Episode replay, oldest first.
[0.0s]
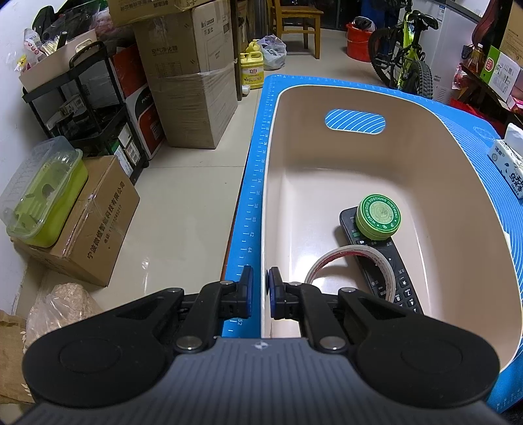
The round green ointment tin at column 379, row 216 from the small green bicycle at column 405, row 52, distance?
39.5 in

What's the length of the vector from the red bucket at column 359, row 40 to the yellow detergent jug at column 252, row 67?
43.1 in

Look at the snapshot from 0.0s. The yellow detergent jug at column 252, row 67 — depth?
47.7 in

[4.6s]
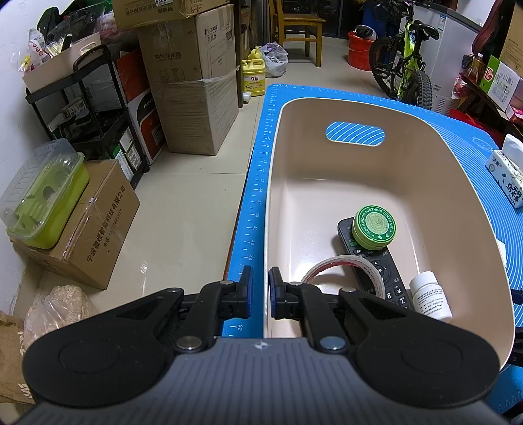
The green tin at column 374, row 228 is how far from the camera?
9.1 in

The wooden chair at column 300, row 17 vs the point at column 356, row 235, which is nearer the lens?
the point at column 356, row 235

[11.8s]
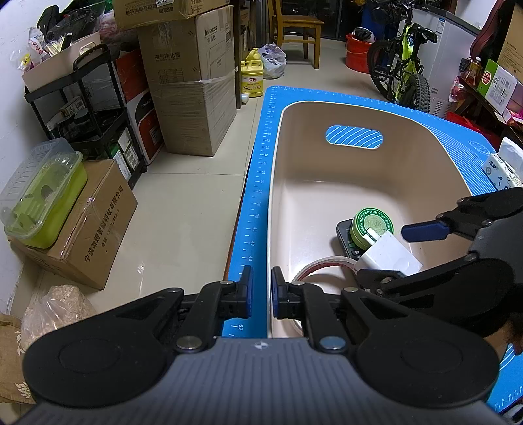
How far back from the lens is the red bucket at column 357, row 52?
63.5 in

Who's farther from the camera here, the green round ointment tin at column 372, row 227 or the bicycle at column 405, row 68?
the bicycle

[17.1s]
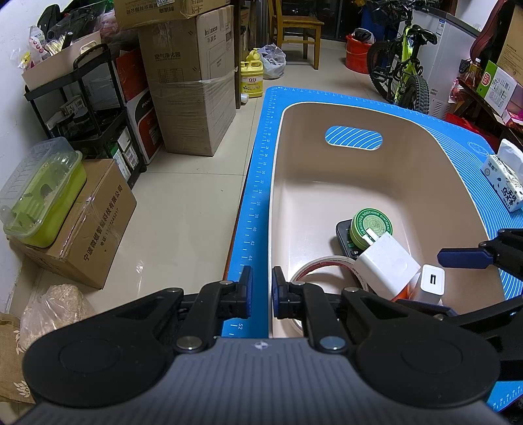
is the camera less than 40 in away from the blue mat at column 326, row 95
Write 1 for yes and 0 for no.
1

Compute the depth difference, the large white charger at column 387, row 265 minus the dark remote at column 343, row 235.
-2.8 in

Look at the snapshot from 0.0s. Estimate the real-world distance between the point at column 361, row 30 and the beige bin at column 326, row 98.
76.6 in

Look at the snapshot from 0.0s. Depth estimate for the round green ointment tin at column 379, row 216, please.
8.8 in

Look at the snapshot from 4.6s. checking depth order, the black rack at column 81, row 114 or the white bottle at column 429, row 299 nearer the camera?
the white bottle

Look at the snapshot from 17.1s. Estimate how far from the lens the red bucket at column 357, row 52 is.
63.5 in

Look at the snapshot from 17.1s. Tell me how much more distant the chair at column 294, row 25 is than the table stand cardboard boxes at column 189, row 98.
23.6 in

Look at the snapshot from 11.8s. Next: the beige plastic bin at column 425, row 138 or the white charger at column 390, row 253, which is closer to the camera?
the white charger

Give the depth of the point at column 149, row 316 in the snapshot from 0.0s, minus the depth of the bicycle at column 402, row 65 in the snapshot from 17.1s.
-28.9 in

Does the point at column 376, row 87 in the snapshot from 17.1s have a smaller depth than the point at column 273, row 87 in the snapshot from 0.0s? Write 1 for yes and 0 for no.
0

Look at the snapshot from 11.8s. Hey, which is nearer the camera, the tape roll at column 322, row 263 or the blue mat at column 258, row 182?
the tape roll

